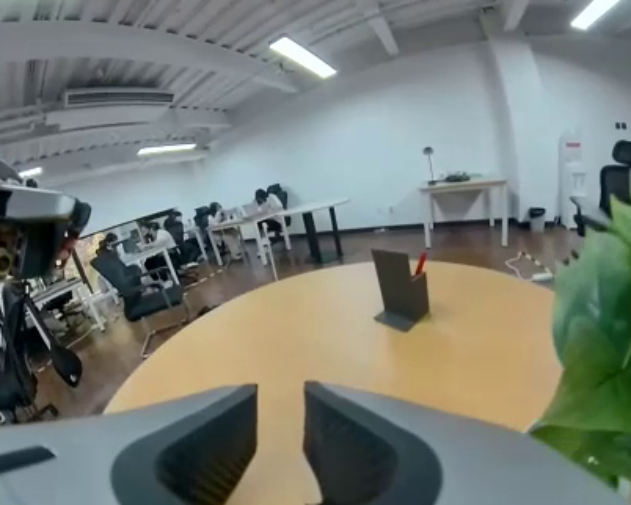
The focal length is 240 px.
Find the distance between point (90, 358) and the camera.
Maybe 172.5 cm.
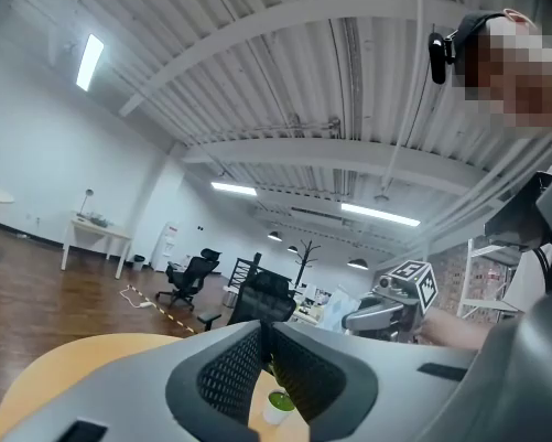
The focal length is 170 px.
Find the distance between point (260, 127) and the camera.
Maybe 237.0 cm.
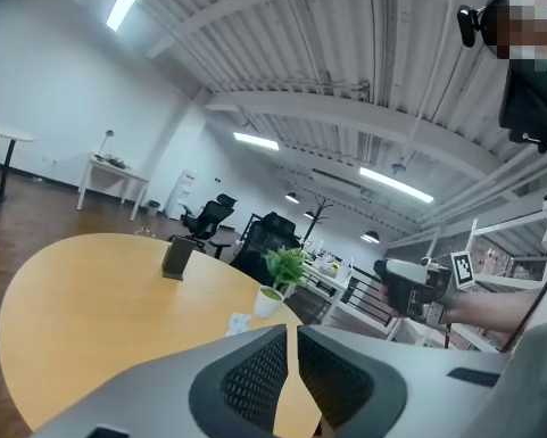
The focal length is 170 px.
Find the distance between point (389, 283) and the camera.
Maybe 24.9 cm.
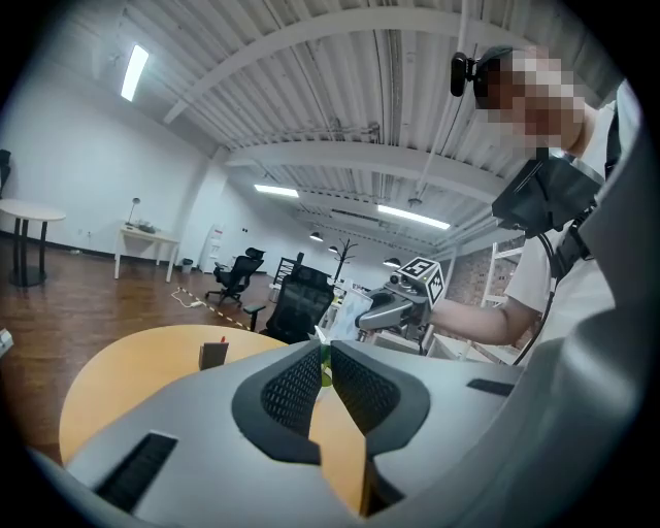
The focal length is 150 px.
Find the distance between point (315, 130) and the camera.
Maybe 189.7 cm.
